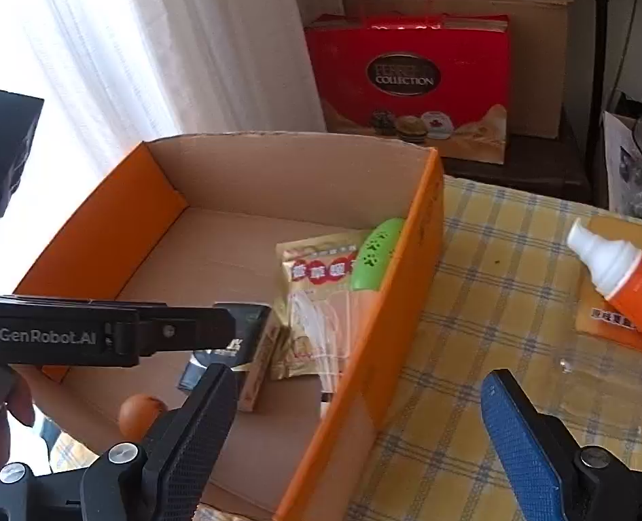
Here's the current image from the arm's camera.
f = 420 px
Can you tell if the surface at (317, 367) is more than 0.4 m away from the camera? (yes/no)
No

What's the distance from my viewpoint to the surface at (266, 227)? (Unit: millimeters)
389 mm

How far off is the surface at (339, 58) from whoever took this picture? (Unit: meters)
0.608 m

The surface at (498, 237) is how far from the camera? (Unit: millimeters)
319 mm

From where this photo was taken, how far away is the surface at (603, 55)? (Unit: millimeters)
618 mm

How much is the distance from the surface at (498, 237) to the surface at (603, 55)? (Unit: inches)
25.4 in

